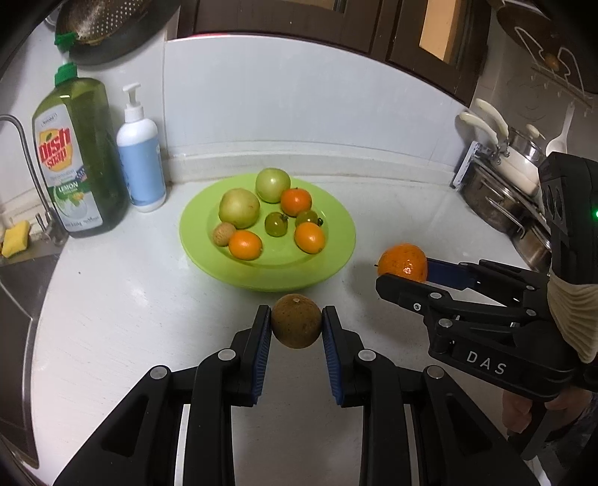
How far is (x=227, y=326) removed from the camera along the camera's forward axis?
0.642 feet

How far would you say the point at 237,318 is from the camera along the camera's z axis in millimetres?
204

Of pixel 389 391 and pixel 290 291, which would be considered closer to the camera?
pixel 389 391

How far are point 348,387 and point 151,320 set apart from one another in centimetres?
19.7

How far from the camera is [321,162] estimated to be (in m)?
0.407

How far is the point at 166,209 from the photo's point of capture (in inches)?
11.67

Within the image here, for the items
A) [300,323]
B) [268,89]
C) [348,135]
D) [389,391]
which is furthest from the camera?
[348,135]

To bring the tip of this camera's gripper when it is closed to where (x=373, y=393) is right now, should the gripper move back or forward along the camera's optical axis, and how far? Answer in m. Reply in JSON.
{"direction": "back", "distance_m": 0.073}

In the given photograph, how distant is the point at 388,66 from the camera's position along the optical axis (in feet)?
0.955

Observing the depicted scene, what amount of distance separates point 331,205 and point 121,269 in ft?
0.963

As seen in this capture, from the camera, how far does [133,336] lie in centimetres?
16.7

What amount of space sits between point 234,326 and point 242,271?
0.057 meters

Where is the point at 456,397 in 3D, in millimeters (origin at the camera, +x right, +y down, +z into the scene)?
(50, 45, 48)

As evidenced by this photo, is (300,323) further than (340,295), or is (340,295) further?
(340,295)

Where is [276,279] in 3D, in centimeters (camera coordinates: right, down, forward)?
(-2.0, 2.6, 22.4)

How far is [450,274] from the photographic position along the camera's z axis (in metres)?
0.148

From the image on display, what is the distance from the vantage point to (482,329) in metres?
0.073

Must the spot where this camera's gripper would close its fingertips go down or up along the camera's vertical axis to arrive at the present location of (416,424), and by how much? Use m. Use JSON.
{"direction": "down", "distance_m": 0.022}

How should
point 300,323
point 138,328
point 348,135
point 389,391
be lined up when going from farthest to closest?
point 348,135 > point 138,328 > point 300,323 > point 389,391

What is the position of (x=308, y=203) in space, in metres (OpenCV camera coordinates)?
(0.016, -0.065, 0.294)

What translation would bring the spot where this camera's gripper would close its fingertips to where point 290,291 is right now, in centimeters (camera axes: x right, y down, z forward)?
(-0.5, 0.3, 10.3)

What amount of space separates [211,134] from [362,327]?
35.3cm

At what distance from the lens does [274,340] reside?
194 millimetres

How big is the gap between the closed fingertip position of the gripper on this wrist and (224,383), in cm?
7.1

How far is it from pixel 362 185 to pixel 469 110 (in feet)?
1.325

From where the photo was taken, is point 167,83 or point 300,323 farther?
point 167,83

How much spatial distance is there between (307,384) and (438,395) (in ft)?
0.460
